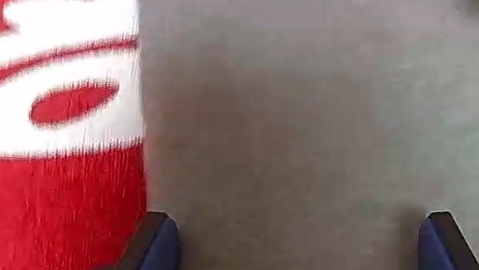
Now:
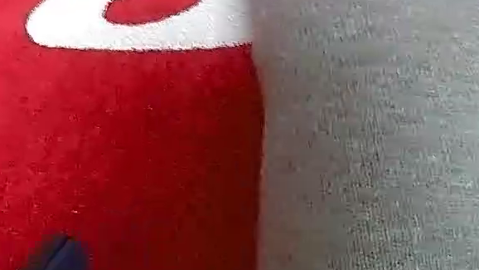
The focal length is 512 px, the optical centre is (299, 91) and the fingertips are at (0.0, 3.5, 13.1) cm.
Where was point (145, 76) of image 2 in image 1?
[69, 180]
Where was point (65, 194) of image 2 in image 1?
out of view
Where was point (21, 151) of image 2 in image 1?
out of view
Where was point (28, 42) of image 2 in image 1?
out of view
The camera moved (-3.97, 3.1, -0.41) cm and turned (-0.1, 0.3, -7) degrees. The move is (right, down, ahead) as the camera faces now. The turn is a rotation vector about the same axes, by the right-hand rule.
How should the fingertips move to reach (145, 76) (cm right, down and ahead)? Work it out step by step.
Same point in image 1: (69, 180)
Lens distortion: too large to triangulate
Estimated depth ≈ 20.0 cm
Right of the camera ≈ -6.2 cm
Down from the camera ≈ -0.6 cm
Offset = (right, down, depth) - fingertips = (-6.2, -0.6, 20.0) - (0.0, 3.5, 13.1) = (-6.2, -4.1, 6.9) cm
Between the fingers? no
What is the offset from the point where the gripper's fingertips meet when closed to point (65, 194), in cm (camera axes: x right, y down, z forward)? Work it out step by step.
Same point in image 1: out of view, so can't triangulate
Estimated depth ≈ 16.6 cm
Right of the camera ≈ -8.3 cm
Down from the camera ≈ 3.7 cm
Offset = (right, down, depth) - fingertips = (-8.3, 3.7, 16.6) - (0.0, 3.5, 13.1) = (-8.3, 0.2, 3.5) cm
Between the fingers? no
